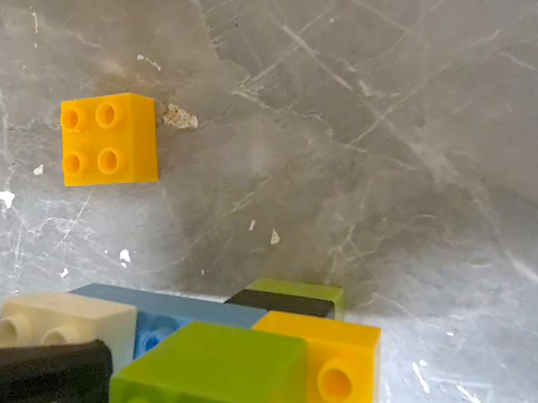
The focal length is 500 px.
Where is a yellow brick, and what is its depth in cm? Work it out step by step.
Location: (111, 152)
Endpoints: (63, 141), (155, 136)
Size in the image = √((155 - 63)² + (141 - 136)²) = 92 px
True size ≈ 3.3 cm
Distance from the camera = focal length × true size / size in the image = 500 × 3.3 / 92 = 17.9 cm
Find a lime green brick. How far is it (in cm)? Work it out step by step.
Location: (307, 290)
Endpoints: (266, 277), (345, 305)
Size in the image = √((345 - 266)² + (305 - 277)²) = 84 px
True size ≈ 2.9 cm
Distance from the camera = focal length × true size / size in the image = 500 × 2.9 / 84 = 17.3 cm
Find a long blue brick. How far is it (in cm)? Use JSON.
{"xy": [166, 312], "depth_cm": 13.5}
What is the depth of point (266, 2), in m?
0.177
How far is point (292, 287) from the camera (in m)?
0.168
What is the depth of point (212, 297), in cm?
18.5
